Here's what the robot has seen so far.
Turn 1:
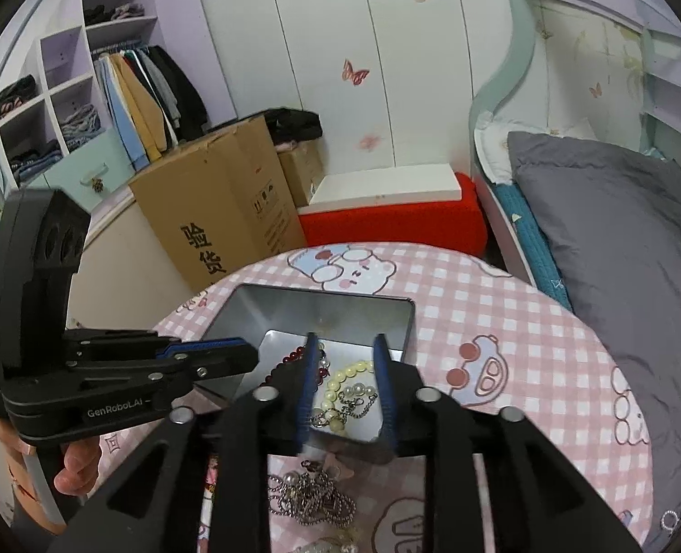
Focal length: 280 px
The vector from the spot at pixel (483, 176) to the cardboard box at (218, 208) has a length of 1.002 m.
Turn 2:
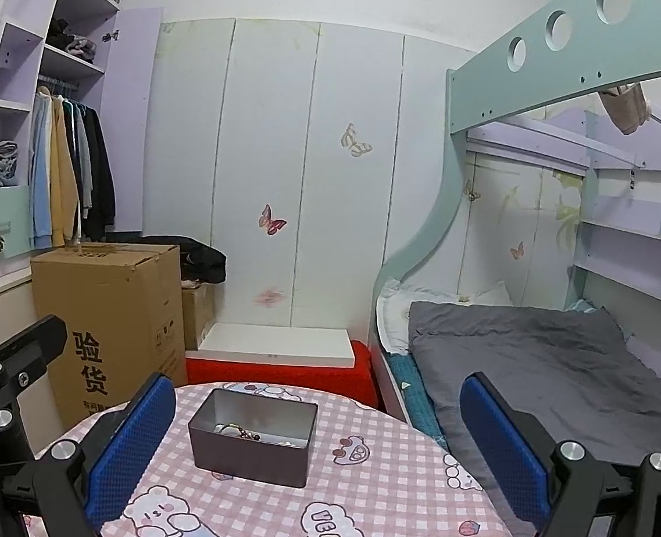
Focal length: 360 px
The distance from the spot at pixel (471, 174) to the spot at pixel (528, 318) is 0.705 m.
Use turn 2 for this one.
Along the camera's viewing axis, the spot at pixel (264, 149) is 1.493 m out.
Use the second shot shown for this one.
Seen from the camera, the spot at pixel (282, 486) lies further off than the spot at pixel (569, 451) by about 0.301 m.
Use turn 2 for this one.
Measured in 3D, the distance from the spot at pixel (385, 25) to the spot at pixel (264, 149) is 0.835 m.
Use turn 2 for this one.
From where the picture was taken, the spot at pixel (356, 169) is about 1.537 m away.
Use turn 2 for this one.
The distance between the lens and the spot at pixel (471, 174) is 1.559 m.
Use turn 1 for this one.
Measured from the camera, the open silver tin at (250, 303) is 0.230 m away.
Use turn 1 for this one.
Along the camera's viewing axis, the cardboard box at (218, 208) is 0.743 m out.
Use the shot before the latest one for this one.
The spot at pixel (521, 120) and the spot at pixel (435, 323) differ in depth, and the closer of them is the spot at pixel (435, 323).
